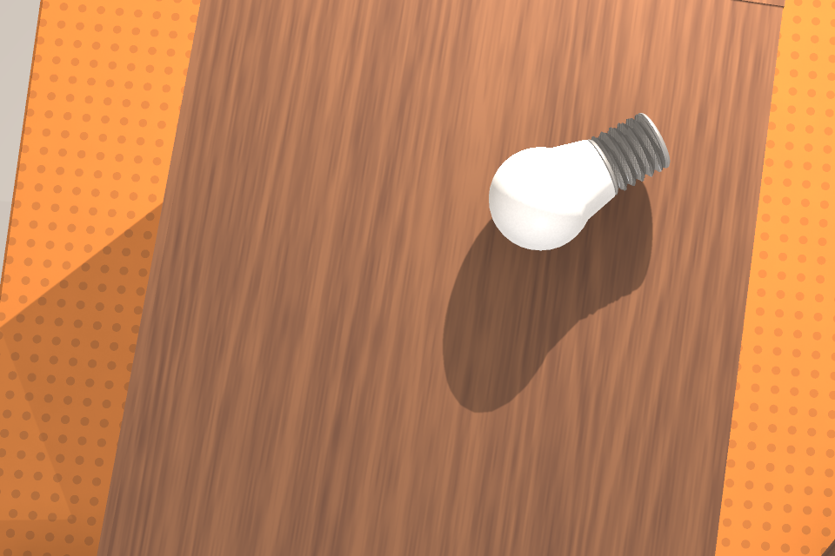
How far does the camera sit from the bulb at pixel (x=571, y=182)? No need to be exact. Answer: 76cm
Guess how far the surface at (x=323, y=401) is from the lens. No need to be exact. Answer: 78cm
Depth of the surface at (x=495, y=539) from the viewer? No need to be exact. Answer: 77cm
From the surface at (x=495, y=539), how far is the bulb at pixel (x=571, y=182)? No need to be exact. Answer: 15cm
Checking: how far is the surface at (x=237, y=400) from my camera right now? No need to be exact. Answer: 78cm
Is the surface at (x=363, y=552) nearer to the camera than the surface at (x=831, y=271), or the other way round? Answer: the surface at (x=363, y=552)
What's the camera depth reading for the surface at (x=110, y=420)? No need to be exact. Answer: 110cm
